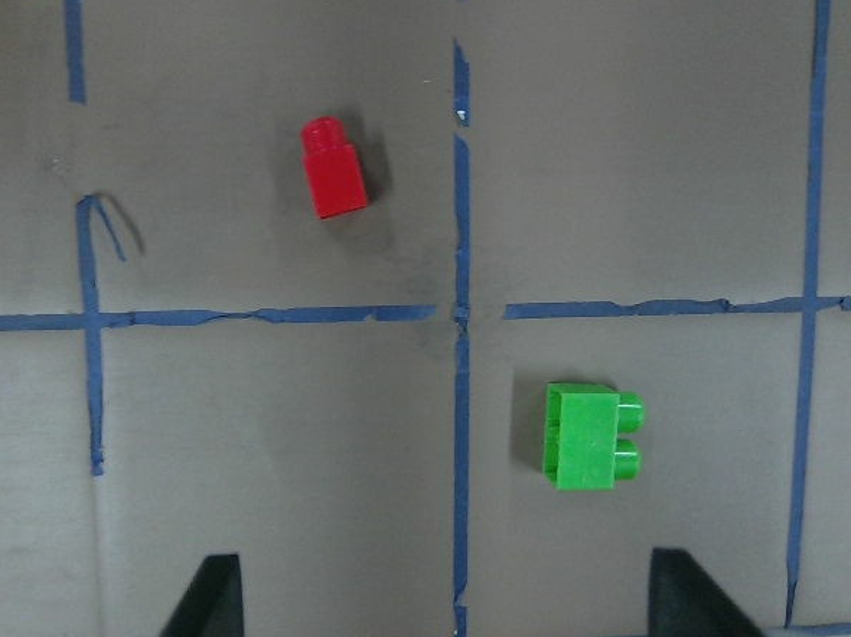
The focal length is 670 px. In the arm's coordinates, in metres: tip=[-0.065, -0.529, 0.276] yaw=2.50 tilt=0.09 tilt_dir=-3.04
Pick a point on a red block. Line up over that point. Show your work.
Red block: at (333, 166)
Spot straight below the gripper: (384, 390)
Gap right in the picture ≈ -0.028 m
Gap up in the picture ≈ 0.140 m
Picture right, in the arm's axes = (cos(yaw), sin(yaw)) = (cos(2.50), sin(2.50)) = (-0.801, 0.598)
Picture up, in the arm's axes = (-sin(yaw), cos(yaw)) = (-0.598, -0.801)
Move = gap right × picture right + gap up × picture up = -0.028 × (-0.801, 0.598) + 0.140 × (-0.598, -0.801) = (-0.061, -0.129) m
Goal = tip + move = (-0.065, -0.529) + (-0.061, -0.129) = (-0.126, -0.658) m
Distance to move = √((-0.061)² + (-0.129)²) = 0.143 m
Lined up before the move (within 0.02 m)? 0.143 ≥ 0.02, so no
